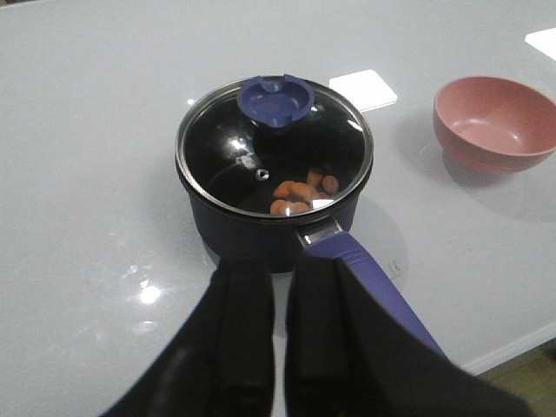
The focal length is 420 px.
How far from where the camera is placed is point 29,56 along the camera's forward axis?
62.1 cm

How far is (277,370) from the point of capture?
1.108 ft

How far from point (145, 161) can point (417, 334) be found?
358 mm

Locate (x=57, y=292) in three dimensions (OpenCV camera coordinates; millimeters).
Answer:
(-197, 92, 384)

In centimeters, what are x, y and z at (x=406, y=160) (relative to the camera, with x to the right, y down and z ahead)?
(14.6, -3.3, 48.8)

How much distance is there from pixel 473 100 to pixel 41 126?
1.710 feet

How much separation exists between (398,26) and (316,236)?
495 millimetres

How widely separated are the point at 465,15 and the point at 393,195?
43.4cm

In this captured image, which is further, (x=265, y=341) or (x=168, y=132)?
(x=168, y=132)

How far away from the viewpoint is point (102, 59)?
0.618 meters

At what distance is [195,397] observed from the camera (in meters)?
0.067

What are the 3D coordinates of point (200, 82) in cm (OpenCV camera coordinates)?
(-10.7, -14.5, 58.4)

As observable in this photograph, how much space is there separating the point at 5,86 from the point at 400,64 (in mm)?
544

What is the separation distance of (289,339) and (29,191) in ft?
1.487

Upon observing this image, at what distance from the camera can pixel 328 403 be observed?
81 mm

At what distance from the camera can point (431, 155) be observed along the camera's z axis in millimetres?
493

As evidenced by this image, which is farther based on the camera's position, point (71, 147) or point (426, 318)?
point (71, 147)

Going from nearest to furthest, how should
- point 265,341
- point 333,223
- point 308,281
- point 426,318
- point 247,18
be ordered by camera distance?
point 265,341, point 308,281, point 333,223, point 426,318, point 247,18

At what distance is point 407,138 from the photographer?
0.511m

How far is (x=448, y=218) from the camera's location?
43.5 cm

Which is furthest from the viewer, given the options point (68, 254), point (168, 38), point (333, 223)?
point (168, 38)

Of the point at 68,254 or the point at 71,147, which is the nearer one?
the point at 68,254

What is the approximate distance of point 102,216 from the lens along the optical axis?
1.443 ft
